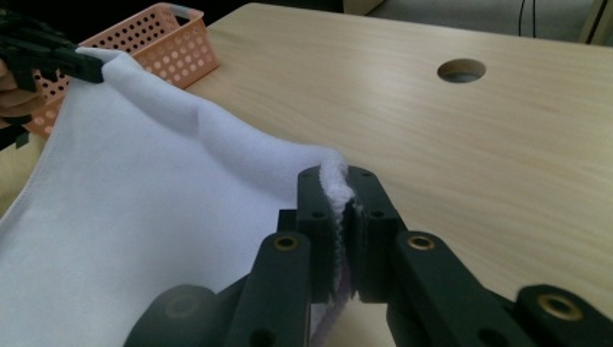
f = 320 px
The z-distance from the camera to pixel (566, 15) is 1265 millimetres.
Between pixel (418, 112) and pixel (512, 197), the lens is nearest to pixel (512, 197).
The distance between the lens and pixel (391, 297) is 79 millimetres.
